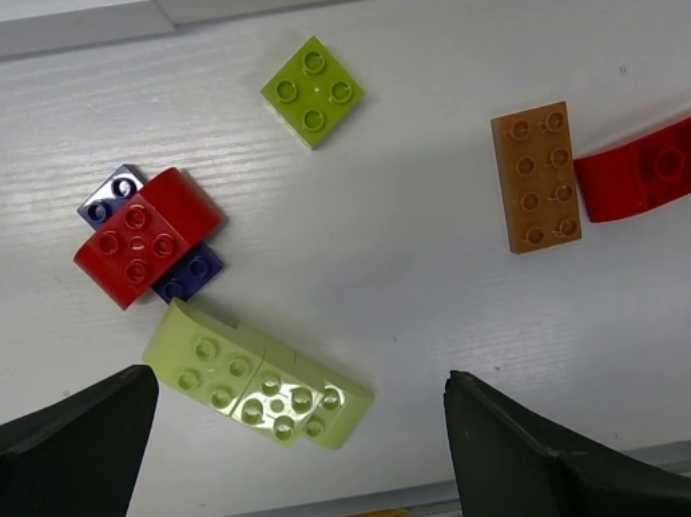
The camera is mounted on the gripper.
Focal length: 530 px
### i'm wondering: would 10 cm forward take the fingertips past the orange studded plastic brick located at (533, 136)? (Y/N)
N

### Can you tell me which way the gripper should slide sideways to line up with the long yellow-green lego located at (233, 369)?
left

### Is the gripper's fingertip position past the long yellow-green lego located at (233, 369) after moving 3 cm forward? (Y/N)
N

